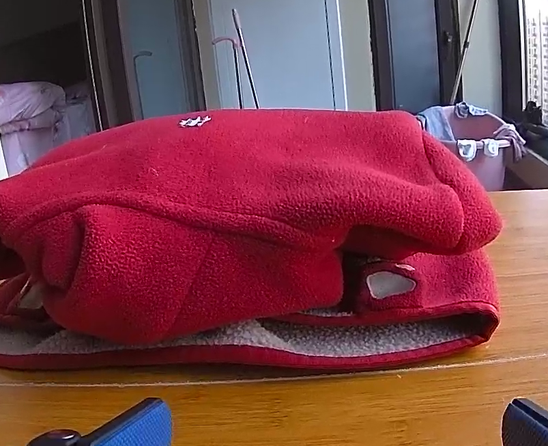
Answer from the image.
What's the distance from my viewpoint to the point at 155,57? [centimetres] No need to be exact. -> 241 cm
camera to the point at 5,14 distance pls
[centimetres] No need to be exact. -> 210 cm
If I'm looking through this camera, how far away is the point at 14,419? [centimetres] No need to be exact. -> 23 cm
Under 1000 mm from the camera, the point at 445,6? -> no
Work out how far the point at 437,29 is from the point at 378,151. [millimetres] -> 2298 mm
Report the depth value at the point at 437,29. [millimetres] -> 2268 mm
